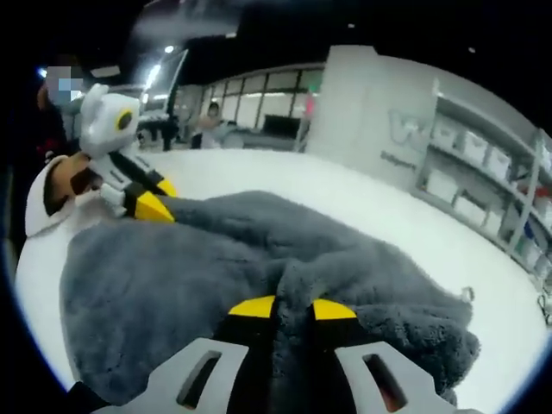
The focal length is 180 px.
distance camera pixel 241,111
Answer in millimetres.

It's 4330 mm away.

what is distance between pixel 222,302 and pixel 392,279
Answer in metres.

Estimated: 0.13 m.

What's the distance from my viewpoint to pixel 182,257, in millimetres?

Roughly 120 mm.

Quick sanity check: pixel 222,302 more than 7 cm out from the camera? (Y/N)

Y

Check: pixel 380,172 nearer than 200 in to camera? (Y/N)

Y

